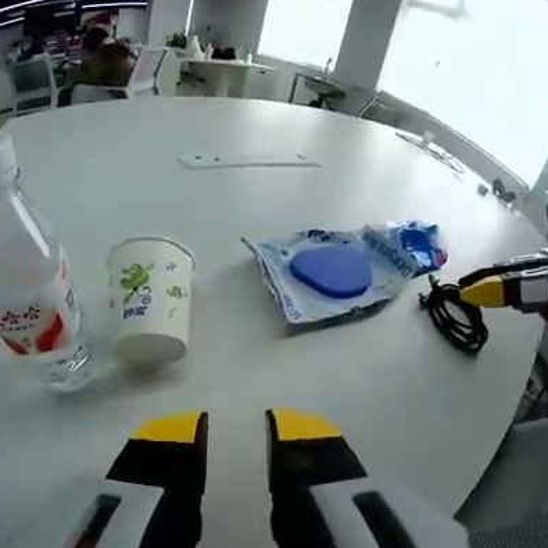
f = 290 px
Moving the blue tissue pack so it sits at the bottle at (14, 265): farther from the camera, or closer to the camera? Closer.
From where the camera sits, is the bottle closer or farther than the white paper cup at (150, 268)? Closer.
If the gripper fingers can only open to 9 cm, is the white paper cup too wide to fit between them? No.
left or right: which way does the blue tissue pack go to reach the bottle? Left.
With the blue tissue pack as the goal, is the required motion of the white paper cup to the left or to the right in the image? Right.
